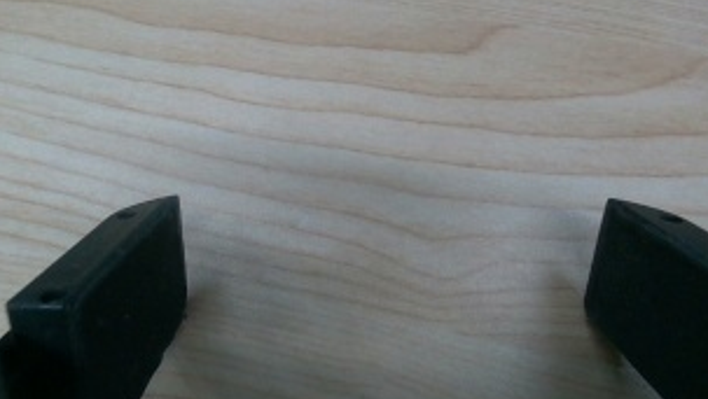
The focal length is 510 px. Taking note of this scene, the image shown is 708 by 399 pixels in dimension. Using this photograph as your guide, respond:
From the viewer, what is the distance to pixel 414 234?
11.0cm

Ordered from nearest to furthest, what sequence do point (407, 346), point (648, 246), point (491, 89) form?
1. point (648, 246)
2. point (407, 346)
3. point (491, 89)

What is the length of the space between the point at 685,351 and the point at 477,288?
0.040 metres

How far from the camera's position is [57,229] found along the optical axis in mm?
108

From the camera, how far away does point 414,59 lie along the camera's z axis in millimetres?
133

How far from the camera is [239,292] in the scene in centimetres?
10.3

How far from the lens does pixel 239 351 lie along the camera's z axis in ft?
0.320

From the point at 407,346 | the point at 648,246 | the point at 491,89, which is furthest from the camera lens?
the point at 491,89

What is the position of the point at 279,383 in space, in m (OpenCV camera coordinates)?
(-0.014, 0.035, 0.095)

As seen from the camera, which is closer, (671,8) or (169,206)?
(169,206)

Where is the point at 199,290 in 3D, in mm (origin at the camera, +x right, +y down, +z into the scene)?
(-32, 19, 103)

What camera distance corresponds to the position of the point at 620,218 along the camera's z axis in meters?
0.082

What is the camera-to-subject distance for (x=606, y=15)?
143mm

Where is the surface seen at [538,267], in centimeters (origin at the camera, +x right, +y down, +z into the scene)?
(3.8, 1.4, 10.7)

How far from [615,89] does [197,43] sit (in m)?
0.109

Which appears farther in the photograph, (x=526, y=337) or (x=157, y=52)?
(x=157, y=52)

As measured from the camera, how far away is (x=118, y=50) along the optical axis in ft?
0.435

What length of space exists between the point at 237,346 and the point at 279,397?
0.013 meters

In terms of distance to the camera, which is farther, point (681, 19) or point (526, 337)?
point (681, 19)

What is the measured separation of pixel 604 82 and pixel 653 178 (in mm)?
29

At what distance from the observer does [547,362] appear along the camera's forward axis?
0.322 feet

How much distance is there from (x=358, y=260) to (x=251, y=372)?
0.031 metres

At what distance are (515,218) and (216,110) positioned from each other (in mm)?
75
